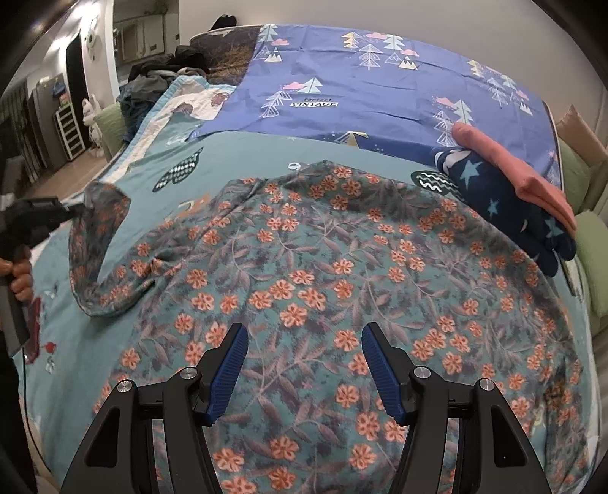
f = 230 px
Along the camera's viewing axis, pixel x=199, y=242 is 211 millimeters out.
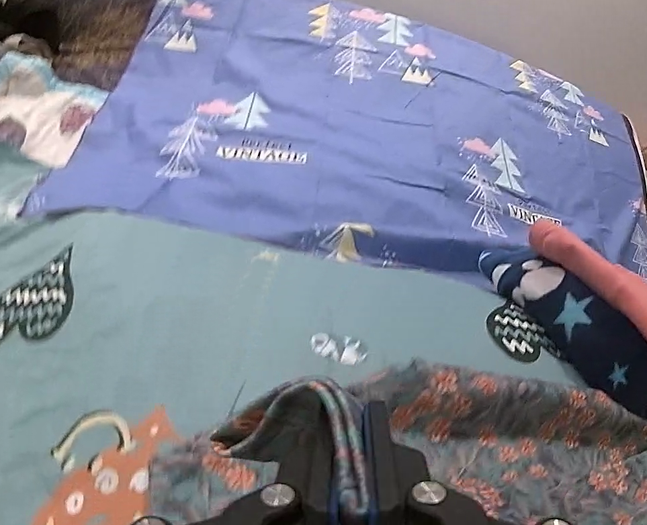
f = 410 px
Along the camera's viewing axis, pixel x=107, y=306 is 376 millimeters out.
